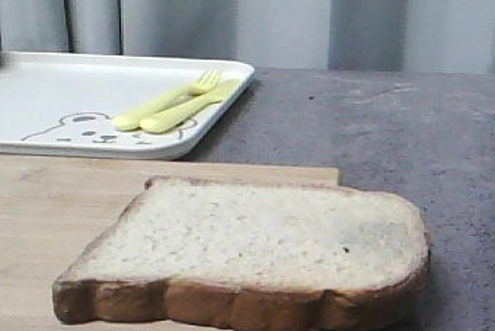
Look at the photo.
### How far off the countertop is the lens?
16.6 cm

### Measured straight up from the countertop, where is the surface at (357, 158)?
0.0 cm

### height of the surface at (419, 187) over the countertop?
0.0 cm

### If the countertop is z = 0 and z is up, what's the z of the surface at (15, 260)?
1.6 cm

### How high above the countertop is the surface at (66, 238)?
1.6 cm

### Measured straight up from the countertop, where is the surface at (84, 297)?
2.8 cm

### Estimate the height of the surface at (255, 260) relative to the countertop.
3.3 cm

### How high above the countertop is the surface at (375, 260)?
3.3 cm

